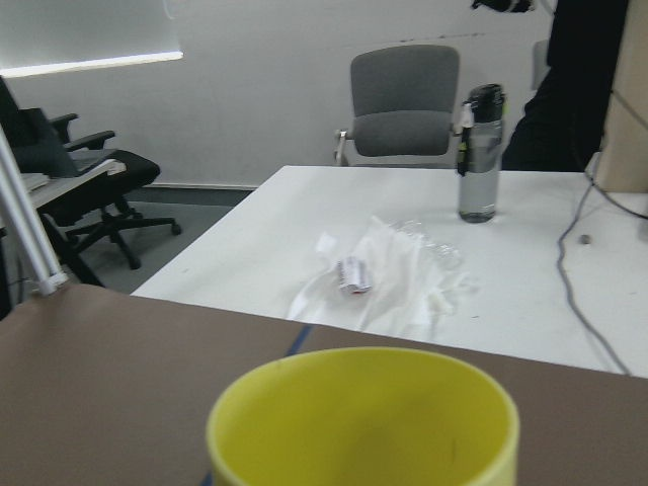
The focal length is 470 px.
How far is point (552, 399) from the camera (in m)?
0.400
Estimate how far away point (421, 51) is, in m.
1.814
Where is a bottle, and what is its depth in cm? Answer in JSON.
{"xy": [480, 147], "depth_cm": 80.3}
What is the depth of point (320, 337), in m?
0.502
